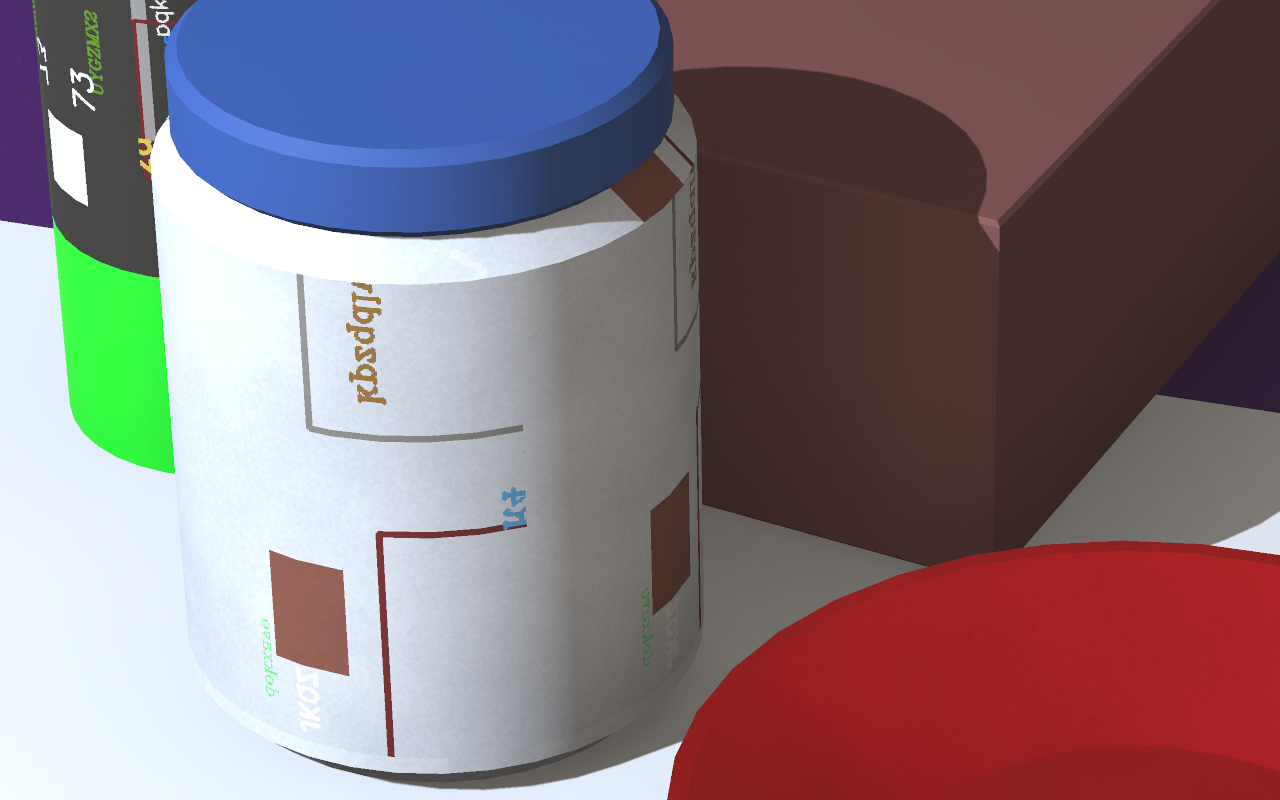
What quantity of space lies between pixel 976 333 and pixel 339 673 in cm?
12.1

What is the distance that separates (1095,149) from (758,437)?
7.6 centimetres

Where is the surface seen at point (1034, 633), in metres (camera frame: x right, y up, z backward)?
(0.064, -0.038, -0.807)

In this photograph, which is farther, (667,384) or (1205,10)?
(1205,10)

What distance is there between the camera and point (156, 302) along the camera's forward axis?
863mm

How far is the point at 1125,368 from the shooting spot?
878 millimetres

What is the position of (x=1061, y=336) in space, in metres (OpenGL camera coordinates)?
(0.071, 0.011, -0.846)

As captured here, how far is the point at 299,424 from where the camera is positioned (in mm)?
763

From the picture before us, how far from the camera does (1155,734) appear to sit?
0.799 meters

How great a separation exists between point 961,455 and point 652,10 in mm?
104

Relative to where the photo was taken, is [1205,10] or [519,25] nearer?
[519,25]

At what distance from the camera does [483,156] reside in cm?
74.0

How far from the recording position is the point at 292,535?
2.543 feet

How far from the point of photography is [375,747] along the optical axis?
0.791m

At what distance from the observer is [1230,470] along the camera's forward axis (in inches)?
34.47

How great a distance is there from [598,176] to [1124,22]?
150mm

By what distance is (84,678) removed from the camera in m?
0.827

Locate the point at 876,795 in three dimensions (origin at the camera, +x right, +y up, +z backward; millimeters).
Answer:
(37, -62, -783)

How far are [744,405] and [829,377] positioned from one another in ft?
0.063

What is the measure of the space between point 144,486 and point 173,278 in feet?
0.364
